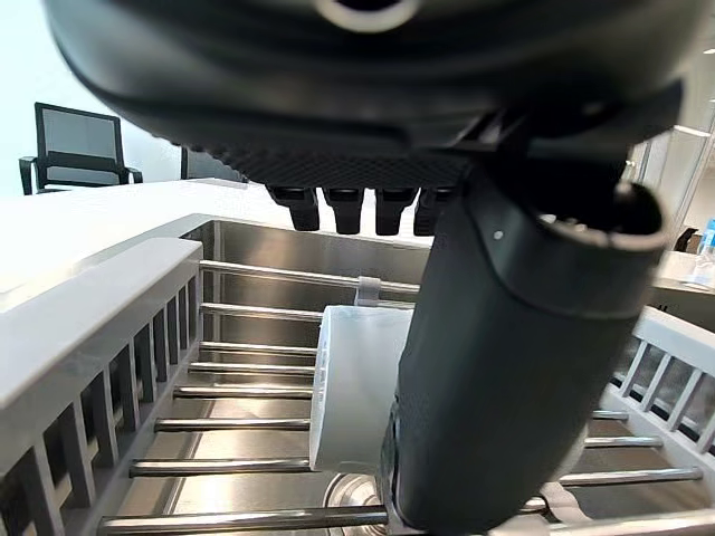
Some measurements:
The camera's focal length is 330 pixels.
Prompt: How far does the camera sit from point <84, 384>? A rough figure will do. Don't use digits.
Response: ten centimetres

Prompt: Depth-wise, point <669, 439> or point <406, 356>: which comes first?
Response: point <406, 356>

Prompt: please estimate depth for point <289, 459>
A rough figure will do. Don't use digits.
Response: thirteen centimetres

